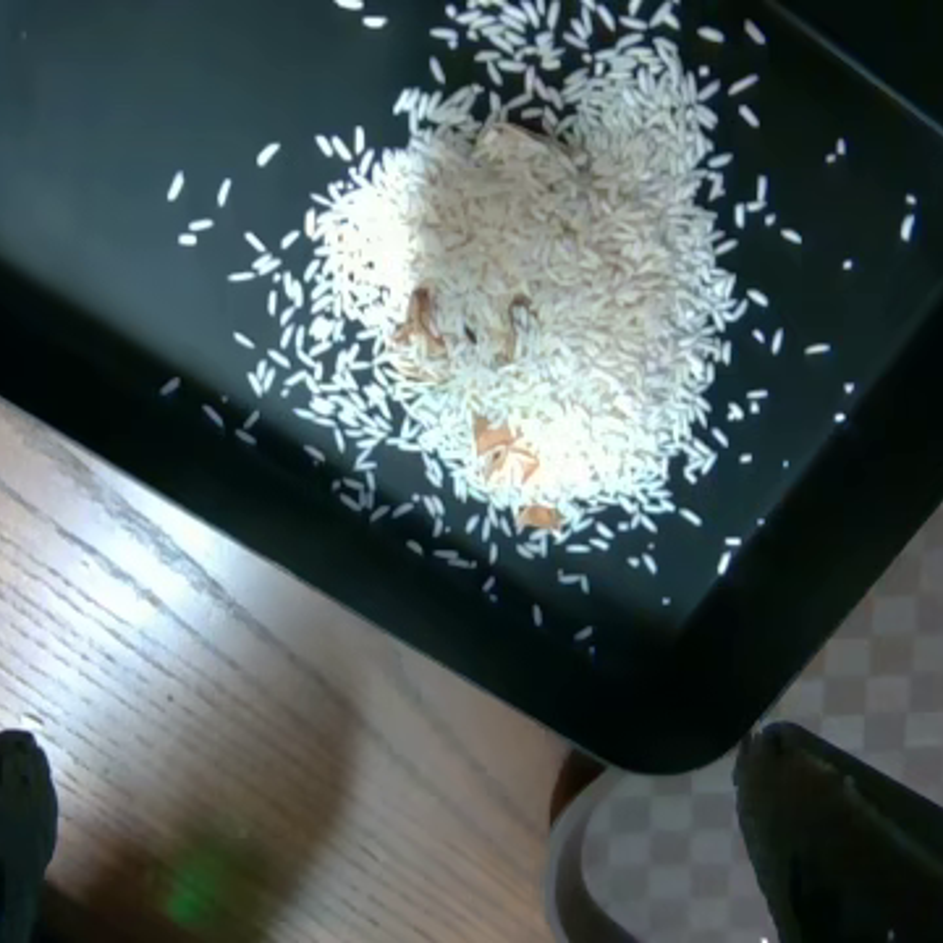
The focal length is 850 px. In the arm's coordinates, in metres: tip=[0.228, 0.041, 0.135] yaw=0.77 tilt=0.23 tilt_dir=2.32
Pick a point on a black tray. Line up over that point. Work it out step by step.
Black tray: pixel (69, 182)
Where the gripper would land: (383, 479)
Offset right in the image ~ -0.082 m
Offset up in the image ~ 0.078 m
Image right, in the arm's axes = (cos(yaw), sin(yaw)) = (cos(0.77), sin(0.77)) = (0.718, 0.696)
Image up, in the arm's axes = (-sin(yaw), cos(yaw)) = (-0.696, 0.718)
Move = offset right * image right + offset up * image up = -0.082 * (0.718, 0.696) + 0.078 * (-0.696, 0.718) = (-0.113, -0.001) m
Target = tip + move = (0.228, 0.041) + (-0.113, -0.001) = (0.115, 0.040) m
Length of the move = sqrt((-0.113)**2 + (-0.001)**2) = 0.113 m
Lined up before moving (within 0.02 m)? 0.113 >= 0.02, so no
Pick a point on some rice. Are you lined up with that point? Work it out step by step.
Rice: pixel (527, 313)
Where the gripper would land: (383, 479)
Offset right in the image ~ 0.036 m
Offset up in the image ~ 0.046 m
Image right, in the arm's axes = (cos(yaw), sin(yaw)) = (cos(0.77), sin(0.77)) = (0.718, 0.696)
Image up, in the arm's axes = (-sin(yaw), cos(yaw)) = (-0.696, 0.718)
Move = offset right * image right + offset up * image up = 0.036 * (0.718, 0.696) + 0.046 * (-0.696, 0.718) = (-0.006, 0.058) m
Target = tip + move = (0.228, 0.041) + (-0.006, 0.058) = (0.222, 0.099) m
Length of the move = sqrt((-0.006)**2 + 0.058**2) = 0.058 m
Lined up (within 0.02 m)? 0.058 >= 0.02, so no
